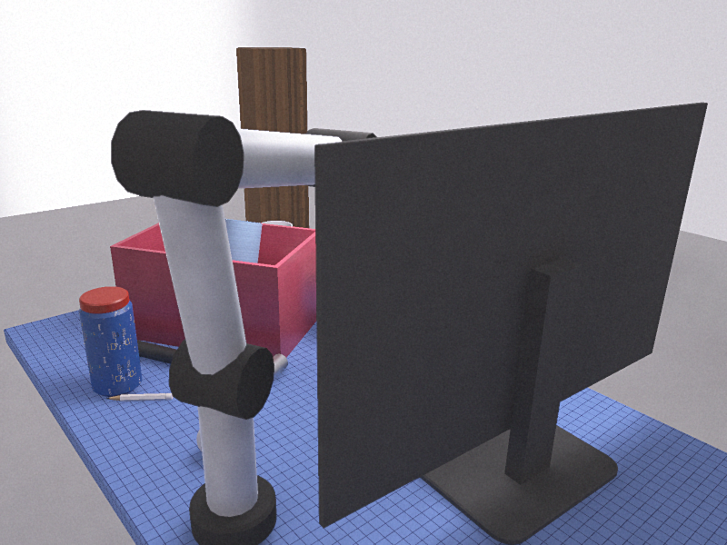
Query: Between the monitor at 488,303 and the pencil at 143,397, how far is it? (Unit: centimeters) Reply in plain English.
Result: It comes to 54 cm.
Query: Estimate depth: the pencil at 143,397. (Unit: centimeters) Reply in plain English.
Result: 89 cm or so.
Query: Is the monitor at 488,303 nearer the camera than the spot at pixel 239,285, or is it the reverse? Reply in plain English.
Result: The monitor at 488,303 is closer to the camera.
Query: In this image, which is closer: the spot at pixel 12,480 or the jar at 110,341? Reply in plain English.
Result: The closer one is the jar at 110,341.
